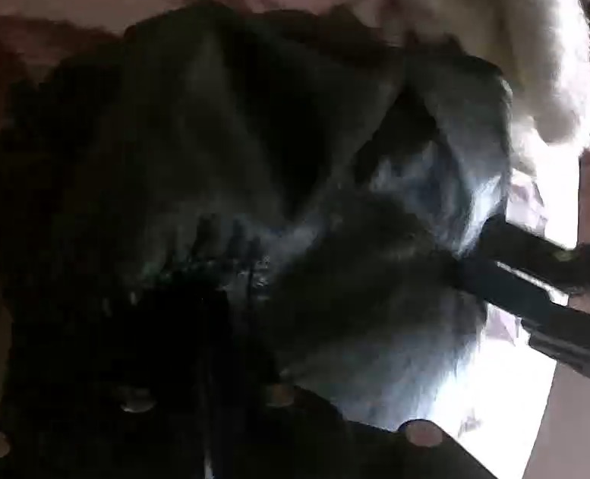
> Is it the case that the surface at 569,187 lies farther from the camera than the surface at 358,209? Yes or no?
yes
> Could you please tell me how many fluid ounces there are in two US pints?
32 US fluid ounces
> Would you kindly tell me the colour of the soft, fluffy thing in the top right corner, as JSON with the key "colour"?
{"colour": "off-white"}
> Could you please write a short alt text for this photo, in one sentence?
A dark, shiny, leather-like item lies crumpled on a patterned surface beside something pale and fluffy.
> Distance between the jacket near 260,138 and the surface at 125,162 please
~3.1 cm
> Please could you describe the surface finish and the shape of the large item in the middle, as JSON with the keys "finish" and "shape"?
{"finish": "shiny", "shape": "creased and folded"}
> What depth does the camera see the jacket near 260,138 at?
~10.4 cm
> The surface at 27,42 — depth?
~13.1 cm
